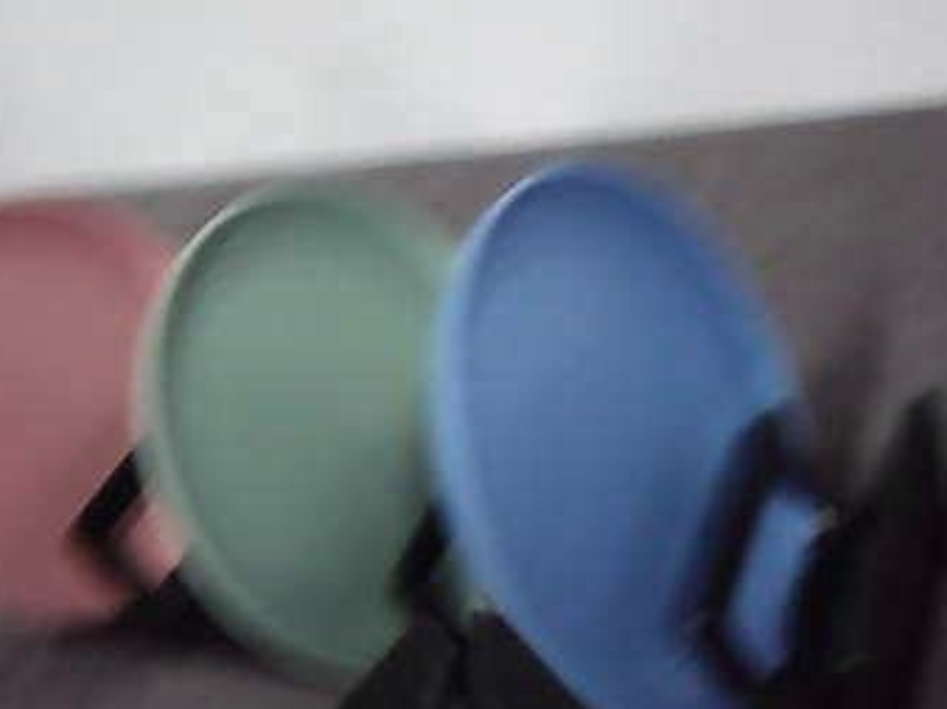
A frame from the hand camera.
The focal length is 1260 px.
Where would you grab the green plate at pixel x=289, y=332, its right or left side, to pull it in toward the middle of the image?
right

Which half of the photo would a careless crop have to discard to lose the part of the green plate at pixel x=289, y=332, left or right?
left

